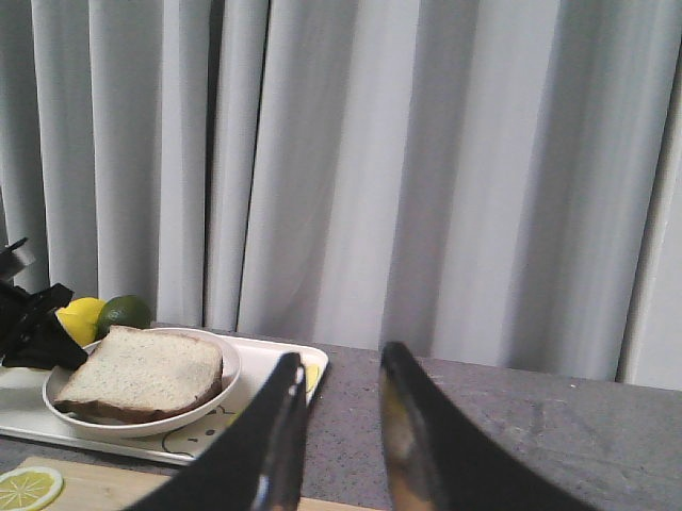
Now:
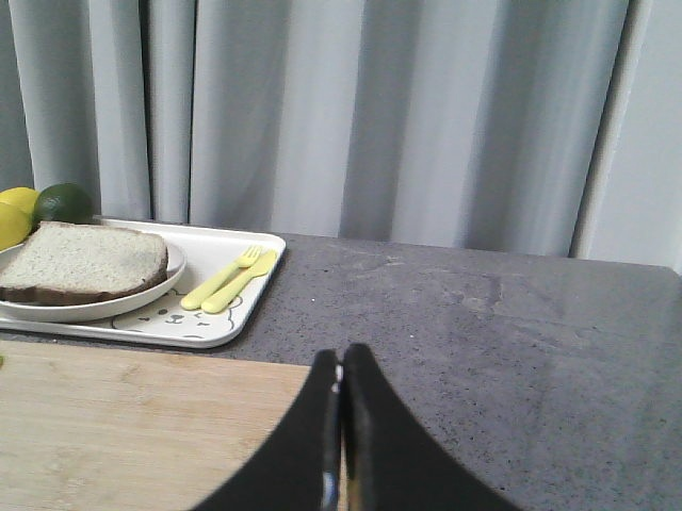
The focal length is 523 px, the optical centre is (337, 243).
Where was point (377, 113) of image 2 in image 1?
[419, 233]
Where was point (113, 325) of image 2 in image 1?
[164, 446]
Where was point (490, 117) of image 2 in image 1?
[529, 241]
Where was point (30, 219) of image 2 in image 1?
[94, 330]
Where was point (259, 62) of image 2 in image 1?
[310, 185]
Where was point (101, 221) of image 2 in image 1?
[161, 328]
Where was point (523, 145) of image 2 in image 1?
[563, 267]
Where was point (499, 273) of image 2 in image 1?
[542, 398]
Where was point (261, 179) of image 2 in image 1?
[307, 289]
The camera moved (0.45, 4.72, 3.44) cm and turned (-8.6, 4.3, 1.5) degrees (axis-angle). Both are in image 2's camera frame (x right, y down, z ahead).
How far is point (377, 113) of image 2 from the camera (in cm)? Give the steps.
In image 1: (419, 233)
Lens distortion: small
With the camera's turn undone = (419, 233) rotated by (8.6, -4.3, -1.5) degrees = (379, 152)
Shift in y = 152 - 113 = 39 px
Pixels from centre = 152 - 243 = -91 px
Depth = (focal length * move down - pixels from centre * move ahead) / shift = (523 * 4.72 - (-91) * 3.44) / 39 = (2468.56 - (-313.04)) / 39 = 2781.6 / 39 = 71.3 cm
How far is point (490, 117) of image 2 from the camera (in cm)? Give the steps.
In image 1: (529, 241)
Lens distortion: small
With the camera's turn undone = (529, 241) rotated by (8.6, -4.3, -1.5) degrees = (486, 158)
Shift in y = 158 - 117 = 41 px
Pixels from centre = 158 - 243 = -85 px
Depth = (focal length * move down - pixels from centre * move ahead) / shift = (523 * 4.72 - (-85) * 3.44) / 41 = (2468.56 - (-292.4)) / 41 = 2760.96 / 41 = 67.3 cm
